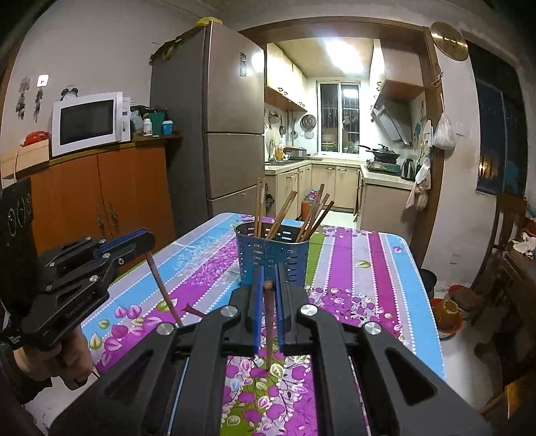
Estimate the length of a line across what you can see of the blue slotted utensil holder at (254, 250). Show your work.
Physical size ≈ 13.7 cm
Opposite edges: (238, 253), (307, 255)
Size in the image = √((307 − 238)² + (255 − 253)²) = 69 px
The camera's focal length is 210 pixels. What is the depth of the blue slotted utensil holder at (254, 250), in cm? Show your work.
Depth = focal length × physical size ÷ size in the image = 210 × 13.7 ÷ 69 = 41.7 cm
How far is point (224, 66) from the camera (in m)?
0.86
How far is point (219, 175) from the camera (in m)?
1.05
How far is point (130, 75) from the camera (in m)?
0.86
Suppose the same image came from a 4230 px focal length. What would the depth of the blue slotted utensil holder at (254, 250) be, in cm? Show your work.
Depth = focal length × physical size ÷ size in the image = 4230 × 13.7 ÷ 69 = 839.9 cm
